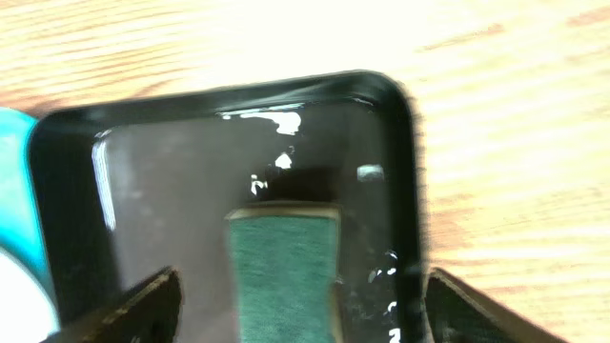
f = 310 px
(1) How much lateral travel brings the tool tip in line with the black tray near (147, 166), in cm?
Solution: 9cm left
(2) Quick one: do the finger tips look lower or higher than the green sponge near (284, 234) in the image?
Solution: lower
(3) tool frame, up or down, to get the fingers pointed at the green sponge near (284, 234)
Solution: down
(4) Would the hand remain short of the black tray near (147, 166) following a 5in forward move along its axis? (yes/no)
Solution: no
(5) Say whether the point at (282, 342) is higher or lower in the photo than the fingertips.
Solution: lower
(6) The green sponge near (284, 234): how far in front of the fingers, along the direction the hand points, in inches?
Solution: 2in
